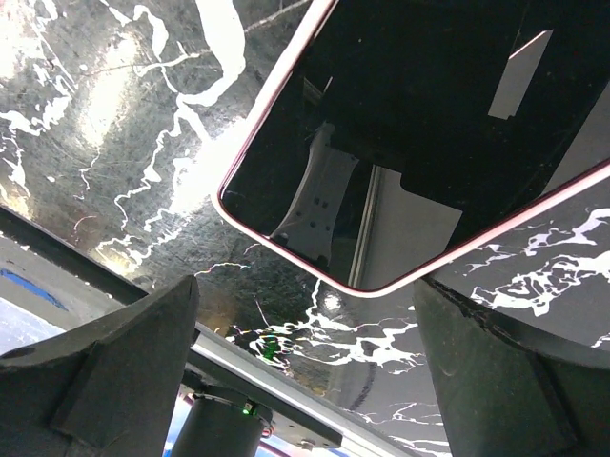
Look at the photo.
Compute the depth of the point at <55, 230> in camera coordinates. (Unit: inches) Round it. Answer in JSON. -> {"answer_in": 8}
Looking at this photo, what's the depth of the point at <424, 36> in inches? Round it. Answer in JSON. -> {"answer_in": 3}
Between the point at <88, 373> and the point at <485, 209>, what's closest to the camera? Answer in JSON. -> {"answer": "point at <88, 373>"}
The point at <233, 97> closer than 2 inches to the lens? Answer in JSON. -> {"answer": false}
Please tell me the depth of the point at <501, 184> as seen from the camera. (Unit: inches) Round it. Answer in JSON. -> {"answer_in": 4}
In this picture, how far from the camera is the point at <587, 347> in inches? Round it. Answer in JSON. -> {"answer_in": 3}
